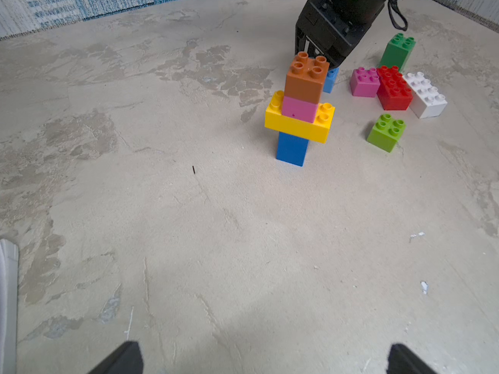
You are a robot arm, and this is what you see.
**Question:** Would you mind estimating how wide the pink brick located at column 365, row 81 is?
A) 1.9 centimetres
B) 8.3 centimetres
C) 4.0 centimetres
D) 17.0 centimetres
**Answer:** C)

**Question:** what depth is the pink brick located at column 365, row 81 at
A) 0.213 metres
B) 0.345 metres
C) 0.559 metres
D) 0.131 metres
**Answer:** B)

